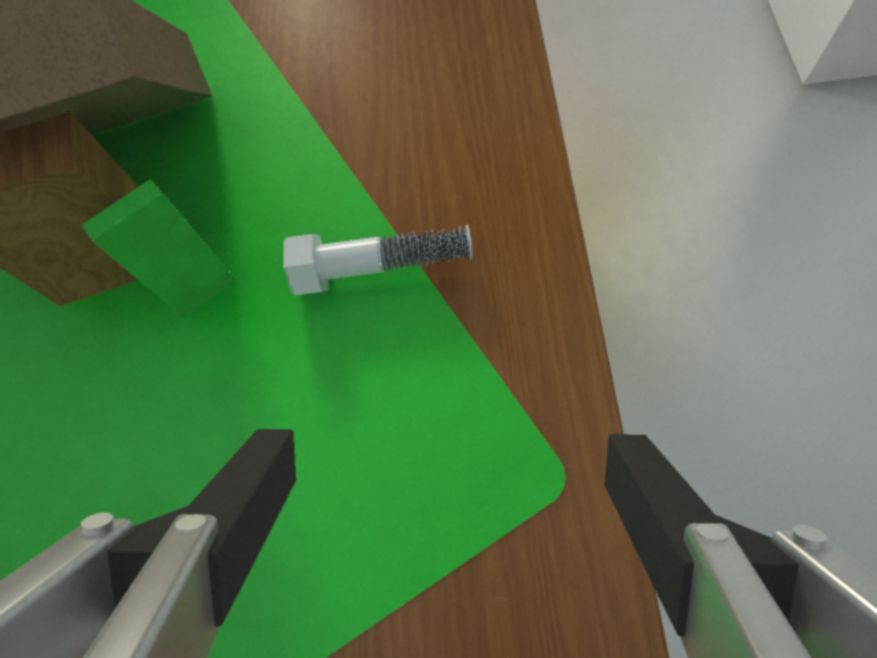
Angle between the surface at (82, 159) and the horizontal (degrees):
90°
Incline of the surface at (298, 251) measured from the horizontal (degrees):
0°
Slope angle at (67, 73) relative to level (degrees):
43°
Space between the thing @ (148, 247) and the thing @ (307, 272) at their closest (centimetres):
4 cm
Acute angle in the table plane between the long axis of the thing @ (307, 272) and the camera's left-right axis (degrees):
6°
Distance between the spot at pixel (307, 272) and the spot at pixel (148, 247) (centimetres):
8 cm
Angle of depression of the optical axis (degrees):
67°
